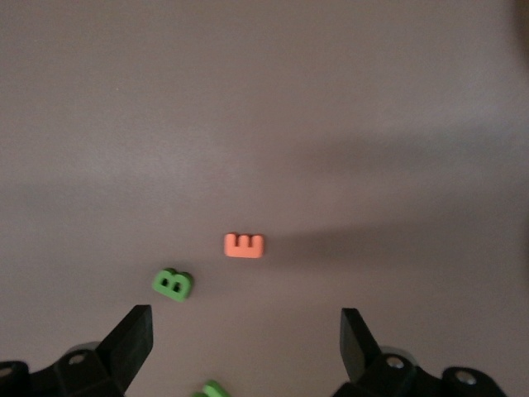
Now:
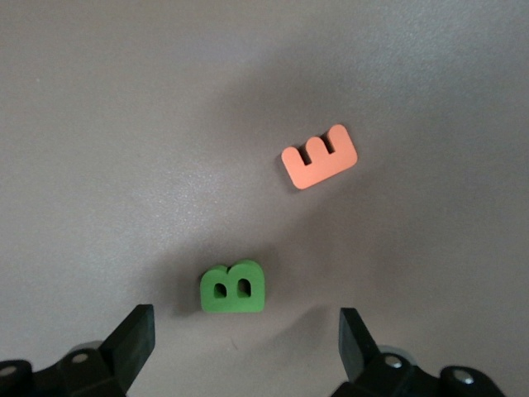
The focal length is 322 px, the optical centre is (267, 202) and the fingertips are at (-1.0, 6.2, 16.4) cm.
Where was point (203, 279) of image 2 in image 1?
[159, 272]
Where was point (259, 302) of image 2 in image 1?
[181, 297]
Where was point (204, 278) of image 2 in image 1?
[160, 272]
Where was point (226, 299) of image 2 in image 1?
[166, 288]
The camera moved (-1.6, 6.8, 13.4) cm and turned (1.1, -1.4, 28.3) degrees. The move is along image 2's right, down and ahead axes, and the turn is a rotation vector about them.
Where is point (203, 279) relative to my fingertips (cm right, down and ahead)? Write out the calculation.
Same point in image 1: (159, 272)
Lens distortion: small
Corrected for the turn = (159, 272) rotated by (-1.1, 1.4, -28.3) degrees = (214, 319)
Shift in y = 319 - 279 = 40 px
Pixels from centre = 319 - 202 = 117 px
Depth = (focal length * move down - pixels from centre * move ahead) / shift = (322 * 6.8 - 117 * 13.4) / 40 = (2189.6 - 1567.8) / 40 = 621.8 / 40 = 15.5 cm
Right of the camera = (x - centre x) * depth / focal length = (203 - 267) * 15.5 / 322 = -3.1 cm
Down from the camera = (y - centre y) * depth / focal length = (279 - 202) * 15.5 / 322 = 3.7 cm
From the fingertips = (right, down, depth) - fingertips = (-3.1, 3.7, 15.5) - (-1.0, 6.2, 16.4) = (-2.1, -2.5, -0.9) cm
Would the fingertips close on that exact spot? no
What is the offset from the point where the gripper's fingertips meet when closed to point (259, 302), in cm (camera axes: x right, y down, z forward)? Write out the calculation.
Same point in image 1: (181, 297)
Lens distortion: small
Corrected for the turn = (181, 297) rotated by (-1.1, 1.4, -28.3) degrees = (245, 331)
Shift in y = 331 - 302 = 29 px
Pixels from centre = 331 - 202 = 129 px
Depth = (focal length * move down - pixels from centre * move ahead) / shift = (322 * 6.8 - 129 * 13.4) / 29 = (2189.6 - 1728.6) / 29 = 461 / 29 = 15.9 cm
Right of the camera = (x - centre x) * depth / focal length = (259 - 267) * 15.9 / 322 = -0.4 cm
Down from the camera = (y - centre y) * depth / focal length = (302 - 202) * 15.9 / 322 = 4.9 cm
From the fingertips = (right, down, depth) - fingertips = (-0.4, 4.9, 15.9) - (-1.0, 6.2, 16.4) = (0.6, -1.3, -0.5) cm
Would the fingertips close on that exact spot? maybe
